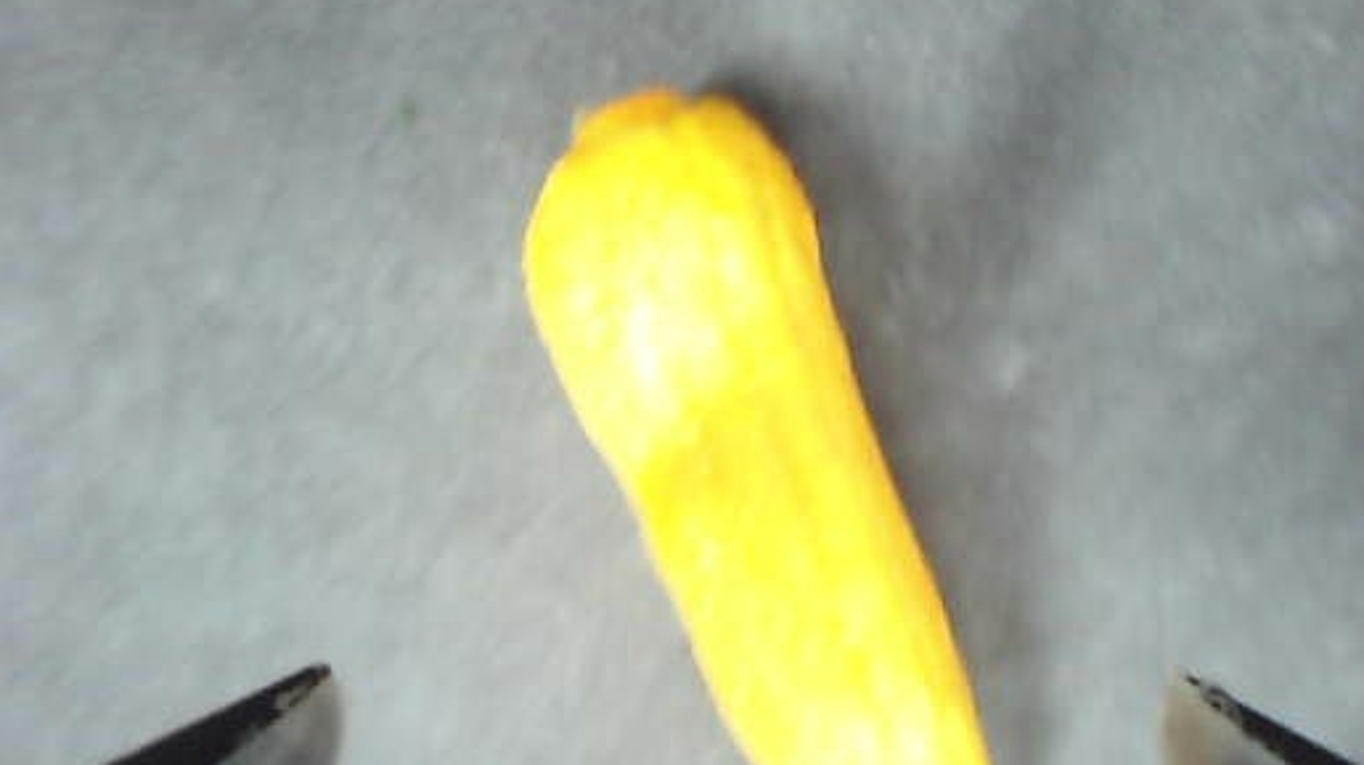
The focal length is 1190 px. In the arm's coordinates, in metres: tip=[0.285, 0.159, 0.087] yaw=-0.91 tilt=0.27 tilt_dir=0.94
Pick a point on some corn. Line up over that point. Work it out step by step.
Corn: at (756, 528)
Spot straight below the gripper: (794, 615)
Offset right in the picture ≈ -0.005 m
Offset up in the picture ≈ 0.013 m
Picture right, in the arm's axes = (cos(yaw), sin(yaw)) = (cos(-0.91), sin(-0.91)) = (0.614, -0.790)
Picture up, in the arm's axes = (-sin(yaw), cos(yaw)) = (0.790, 0.614)
Move = offset right * picture right + offset up * picture up = -0.005 * (0.614, -0.790) + 0.013 * (0.790, 0.614) = (0.007, 0.012) m
New position = tip + move = (0.285, 0.159) + (0.007, 0.012) = (0.292, 0.171) m
Length of the move = sqrt(0.007^2 + 0.012^2) = 0.014 m
Lined up to begin with (within 0.02 m)? 0.014 < 0.02, so yes
